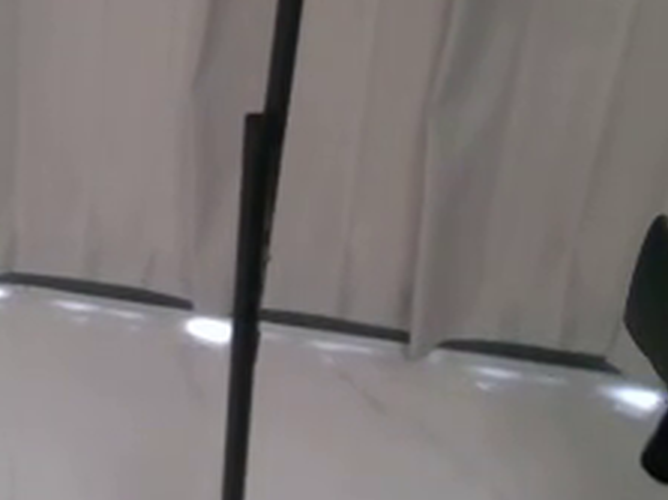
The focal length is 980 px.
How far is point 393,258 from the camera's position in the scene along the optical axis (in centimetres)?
189.6

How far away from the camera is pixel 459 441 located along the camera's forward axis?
1714mm

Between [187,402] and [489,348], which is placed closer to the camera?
[187,402]

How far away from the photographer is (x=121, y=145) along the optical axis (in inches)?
70.45

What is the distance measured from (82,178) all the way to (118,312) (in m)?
0.27

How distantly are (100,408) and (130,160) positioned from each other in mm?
475

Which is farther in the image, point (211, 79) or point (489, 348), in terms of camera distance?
point (489, 348)

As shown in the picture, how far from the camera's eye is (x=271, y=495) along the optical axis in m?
1.53

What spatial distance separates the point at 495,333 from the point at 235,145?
626mm

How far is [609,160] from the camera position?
71.02 inches

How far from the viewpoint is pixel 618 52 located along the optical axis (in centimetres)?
170.9

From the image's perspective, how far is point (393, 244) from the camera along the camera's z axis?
188.3 cm

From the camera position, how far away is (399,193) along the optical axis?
6.040 ft

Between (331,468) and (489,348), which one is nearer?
(331,468)

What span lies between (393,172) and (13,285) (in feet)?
2.56

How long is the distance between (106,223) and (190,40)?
1.386 ft

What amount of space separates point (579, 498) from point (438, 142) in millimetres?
635

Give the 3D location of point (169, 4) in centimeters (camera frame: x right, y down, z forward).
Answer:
(-28.2, -41.7, 164.3)

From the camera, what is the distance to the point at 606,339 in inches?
75.53

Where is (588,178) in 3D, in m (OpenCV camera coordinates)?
(0.443, -0.126, 1.821)

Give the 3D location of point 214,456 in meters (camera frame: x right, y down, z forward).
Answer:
(-0.197, 0.339, 1.573)
